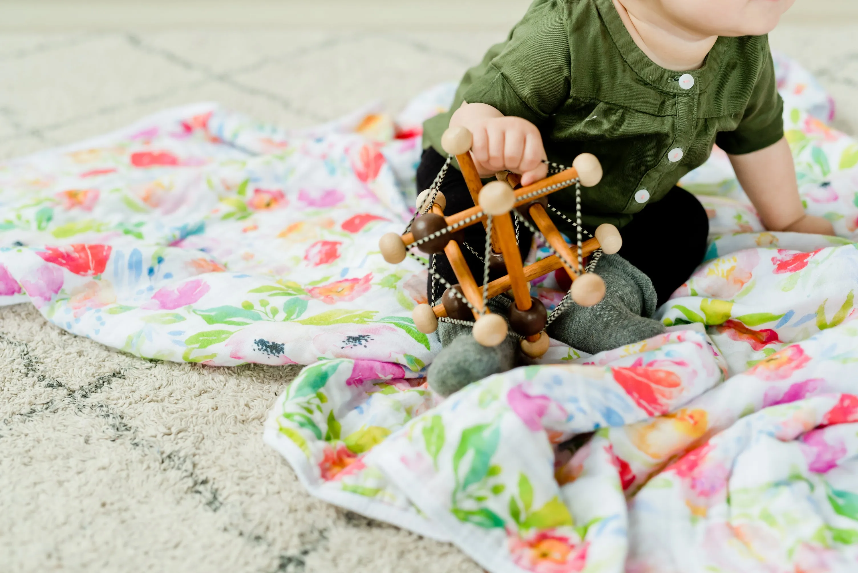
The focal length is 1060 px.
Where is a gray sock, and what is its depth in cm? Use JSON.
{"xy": [612, 311], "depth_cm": 61.5}
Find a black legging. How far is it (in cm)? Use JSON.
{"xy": [636, 235], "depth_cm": 68.4}
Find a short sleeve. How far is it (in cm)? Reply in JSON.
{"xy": [758, 115], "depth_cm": 67.7}
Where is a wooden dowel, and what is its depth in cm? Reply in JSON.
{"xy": [519, 201], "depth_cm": 54.8}
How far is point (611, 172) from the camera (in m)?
0.649
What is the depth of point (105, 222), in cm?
76.9
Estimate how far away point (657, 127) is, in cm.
61.8
